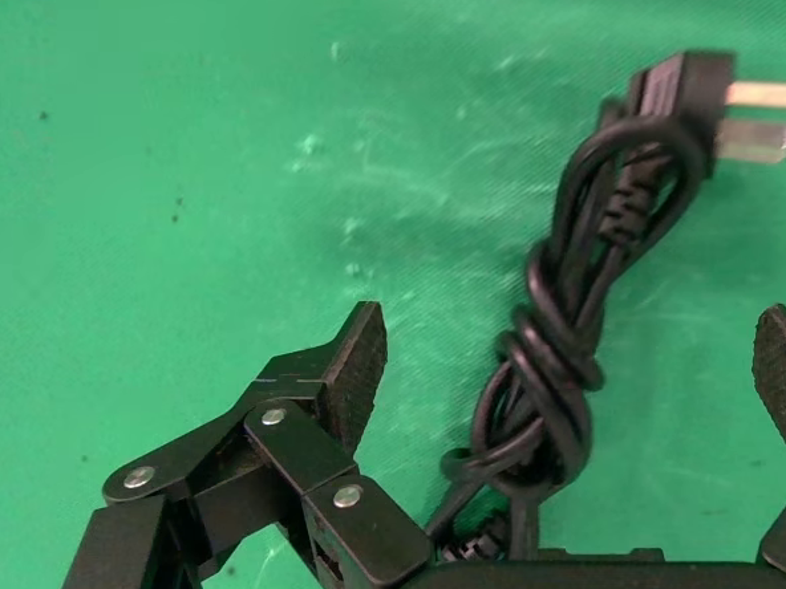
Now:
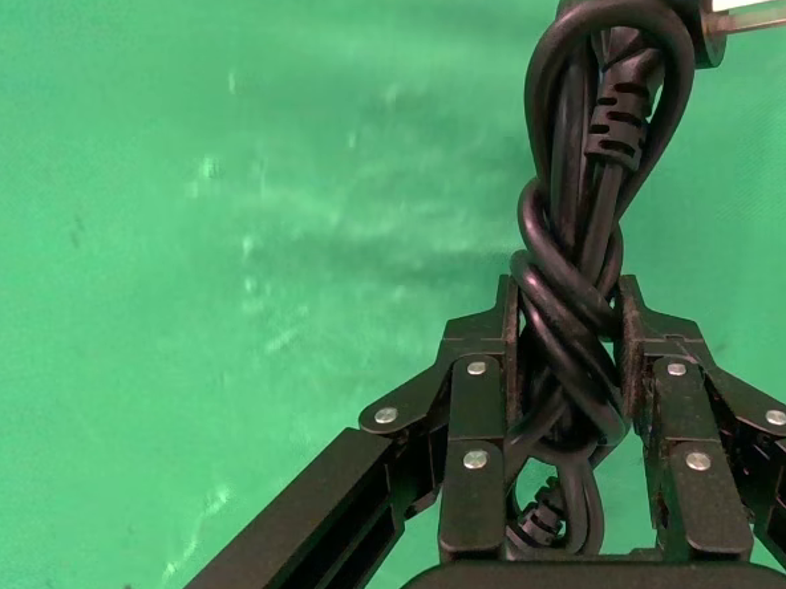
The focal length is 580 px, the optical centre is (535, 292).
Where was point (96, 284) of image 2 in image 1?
[197, 264]
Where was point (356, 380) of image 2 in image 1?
[461, 369]
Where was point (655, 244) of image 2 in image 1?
out of view
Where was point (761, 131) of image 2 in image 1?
out of view
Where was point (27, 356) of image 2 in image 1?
[131, 336]
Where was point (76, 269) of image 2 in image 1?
[177, 249]
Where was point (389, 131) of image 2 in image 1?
[502, 103]
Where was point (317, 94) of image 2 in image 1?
[426, 61]
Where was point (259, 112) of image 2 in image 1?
[364, 81]
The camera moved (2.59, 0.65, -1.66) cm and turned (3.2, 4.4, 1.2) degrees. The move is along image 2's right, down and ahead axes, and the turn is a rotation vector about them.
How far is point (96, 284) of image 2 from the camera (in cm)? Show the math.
In image 1: (197, 264)
Lens distortion: small
With the camera's turn undone = (197, 264) rotated by (-3.2, -4.4, -1.2) degrees = (135, 304)
Disparity in x = 135 − 96 = 39 px
Pixels from centre = 135 − 535 = -400 px
Depth = (focal length × move right − pixels from centre × move ahead) / disparity = (580 × 2.59 − (-400) × (-1.66)) / 39 = (1502.2 − 664) / 39 = 838.2 / 39 = 21.5 cm
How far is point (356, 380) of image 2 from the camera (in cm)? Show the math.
In image 1: (461, 369)
Lens distortion: small
With the camera's turn undone = (461, 369) rotated by (-3.2, -4.4, -1.2) degrees = (416, 406)
Disparity in x = 416 − 356 = 60 px
Pixels from centre = 416 − 535 = -119 px
Depth = (focal length × move right − pixels from centre × move ahead) / disparity = (580 × 2.59 − (-119) × (-1.66)) / 60 = (1502.2 − 197.54) / 60 = 1304.66 / 60 = 21.7 cm
